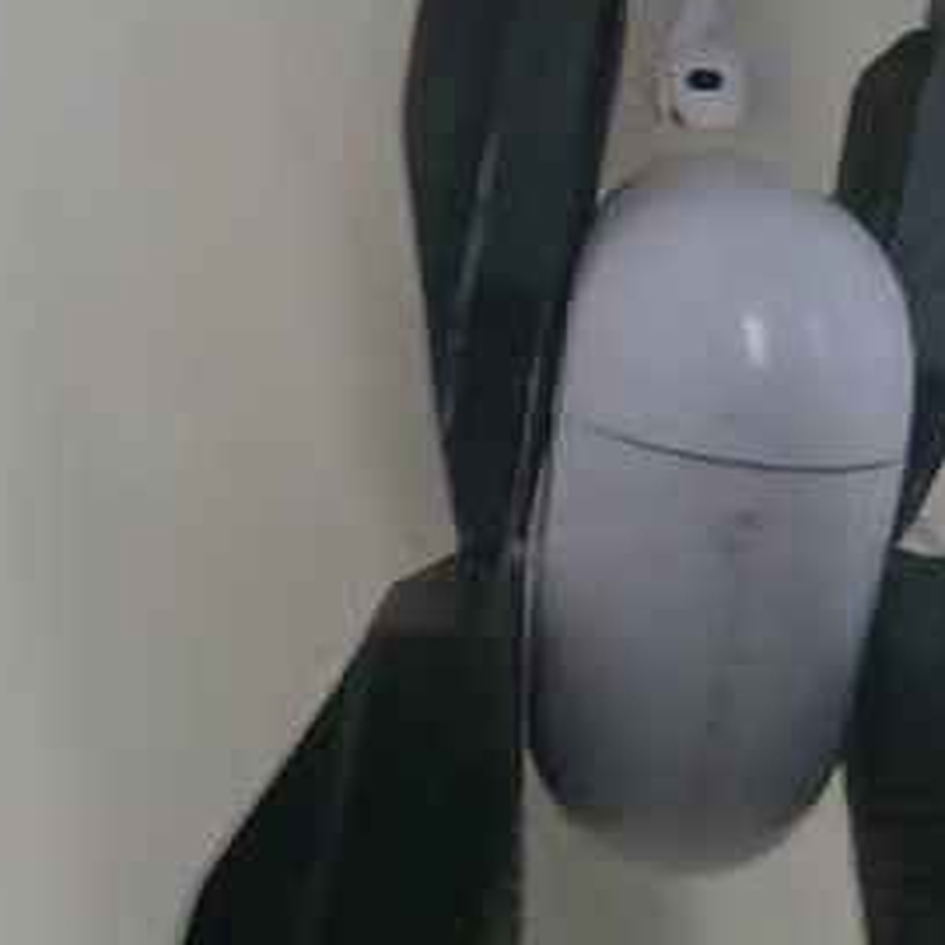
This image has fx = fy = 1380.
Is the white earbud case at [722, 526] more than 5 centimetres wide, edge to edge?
Nope
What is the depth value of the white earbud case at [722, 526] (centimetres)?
7.6 centimetres
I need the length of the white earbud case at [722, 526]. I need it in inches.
1.7 inches
